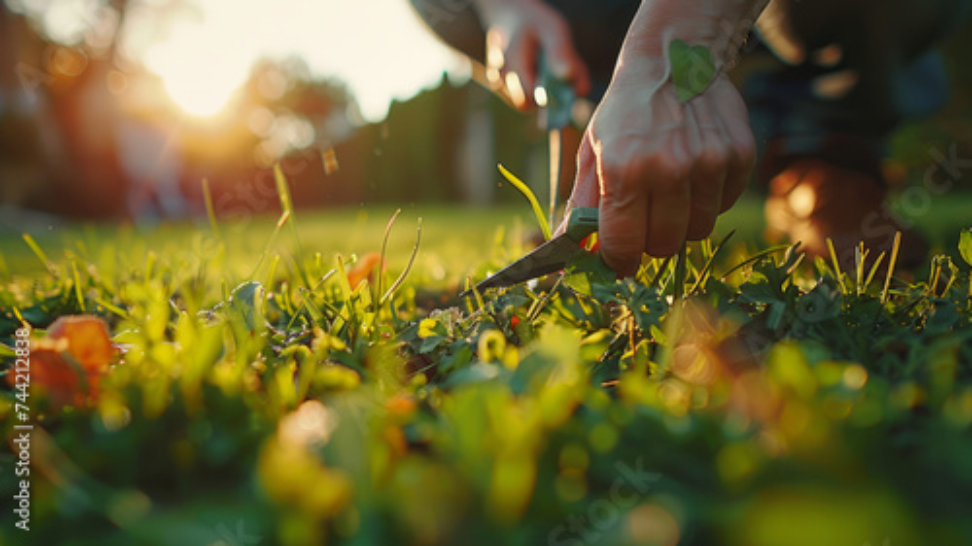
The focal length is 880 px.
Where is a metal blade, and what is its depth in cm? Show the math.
Pixel: (547, 253)
Endpoints: (459, 296), (595, 220)
Span in the image = √((595 - 459)² + (296 - 220)²) = 156 px
True span ≈ 7.4 cm
Distance = focal length · true span / span in the image = 880 · 7.4 / 156 = 41.7 cm
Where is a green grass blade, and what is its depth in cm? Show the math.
Pixel: (292, 220)
Endpoints: (277, 164), (308, 288)
Span in the image = √((308 - 277)² + (288 - 164)²) = 128 px
True span ≈ 7.3 cm
Distance = focal length · true span / span in the image = 880 · 7.3 / 128 = 50.2 cm
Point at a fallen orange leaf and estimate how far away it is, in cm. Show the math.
Pixel: (72, 360)
Endpoints: (51, 401), (96, 317)
Span in the image = √((96 - 51)² + (401 - 317)²) = 95 px
True span ≈ 3.6 cm
Distance = focal length · true span / span in the image = 880 · 3.6 / 95 = 33.3 cm
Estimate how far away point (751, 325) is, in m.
0.39
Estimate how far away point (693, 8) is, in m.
0.41
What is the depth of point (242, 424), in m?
0.31
